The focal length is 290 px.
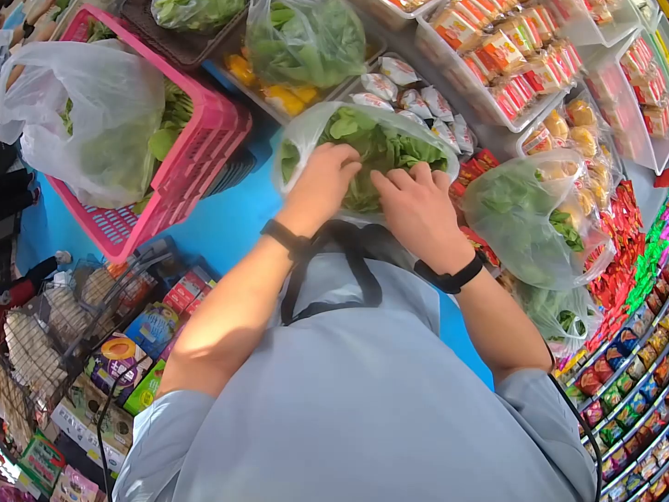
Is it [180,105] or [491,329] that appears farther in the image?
[180,105]

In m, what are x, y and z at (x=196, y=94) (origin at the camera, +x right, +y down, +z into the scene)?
(-0.236, -0.260, 0.383)

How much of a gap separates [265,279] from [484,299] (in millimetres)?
295

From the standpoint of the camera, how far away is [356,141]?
0.445 meters

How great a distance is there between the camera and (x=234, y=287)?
1.125ft

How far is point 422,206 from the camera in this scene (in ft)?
1.170

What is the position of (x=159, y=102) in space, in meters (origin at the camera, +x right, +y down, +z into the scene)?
(-0.384, -0.316, 0.465)

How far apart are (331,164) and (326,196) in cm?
4.7

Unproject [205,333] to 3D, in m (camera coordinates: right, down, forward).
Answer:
(-0.162, 0.104, 0.321)

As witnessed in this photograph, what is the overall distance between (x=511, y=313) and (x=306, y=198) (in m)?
0.330

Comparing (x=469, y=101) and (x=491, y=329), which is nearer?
(x=491, y=329)

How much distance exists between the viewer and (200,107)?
391 mm

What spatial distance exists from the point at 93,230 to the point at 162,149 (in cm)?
25.0

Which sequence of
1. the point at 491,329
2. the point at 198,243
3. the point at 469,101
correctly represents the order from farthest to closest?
1. the point at 198,243
2. the point at 469,101
3. the point at 491,329

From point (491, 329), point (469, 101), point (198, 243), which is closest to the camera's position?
point (491, 329)

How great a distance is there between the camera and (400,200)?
0.368 m

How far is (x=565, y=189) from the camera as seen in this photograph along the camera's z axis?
0.308 meters

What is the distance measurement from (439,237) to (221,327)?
30.2cm

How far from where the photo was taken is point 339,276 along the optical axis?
1.589ft

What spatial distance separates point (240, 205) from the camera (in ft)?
5.411

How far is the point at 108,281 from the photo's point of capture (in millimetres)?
1169

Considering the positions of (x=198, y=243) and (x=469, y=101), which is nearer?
(x=469, y=101)

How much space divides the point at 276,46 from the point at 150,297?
1.637 meters
